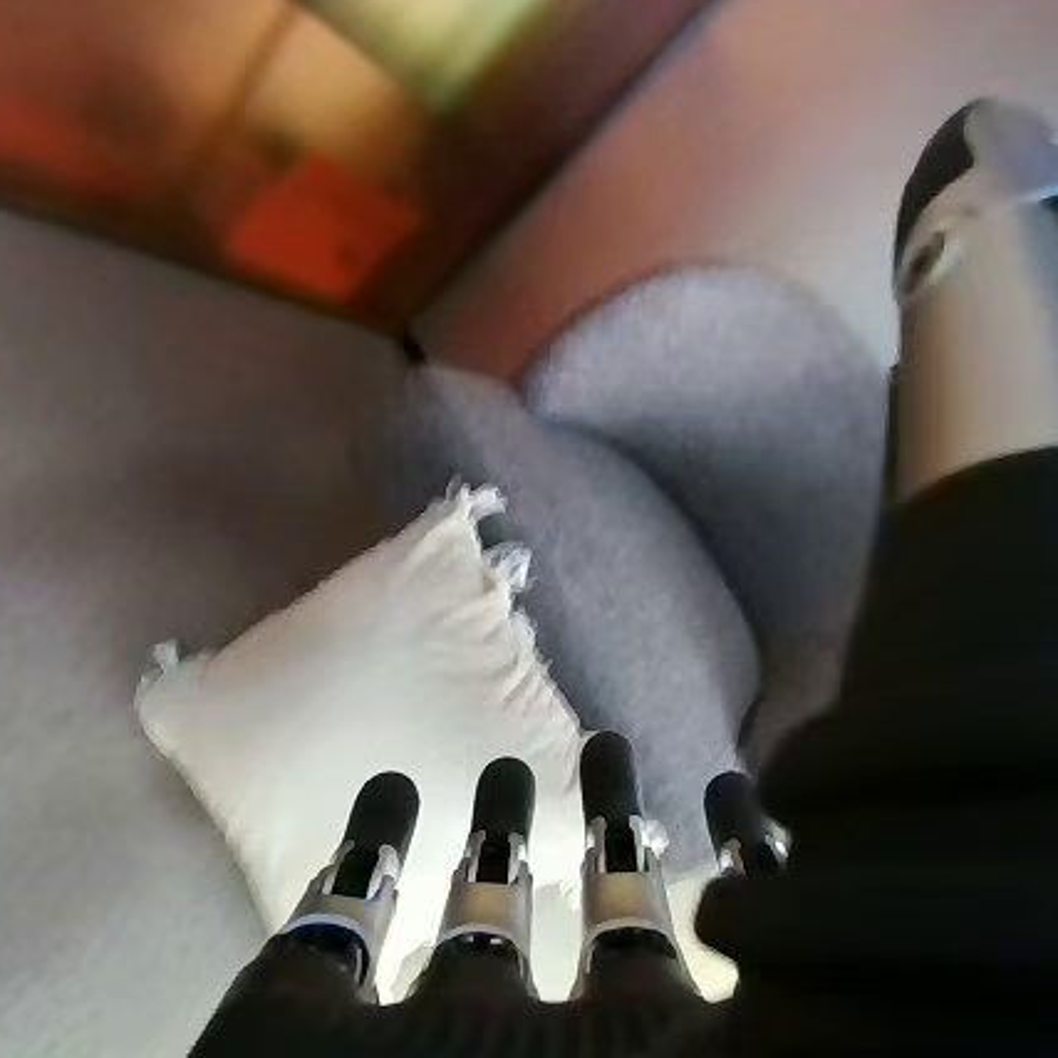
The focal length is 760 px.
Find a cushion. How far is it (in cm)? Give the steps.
Position in the image: (400, 667)
Edge pixels: (234, 849), (546, 675)
Span in the image = √((546 − 234)² + (849 − 675)²) = 357 px
Physical span ≈ 32.5 cm
Distance from the camera = focal length × physical span ÷ span in the image = 760 × 32.5 ÷ 357 = 69.2 cm
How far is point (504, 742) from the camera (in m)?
0.658
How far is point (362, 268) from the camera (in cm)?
147.2
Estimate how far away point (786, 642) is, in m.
1.121
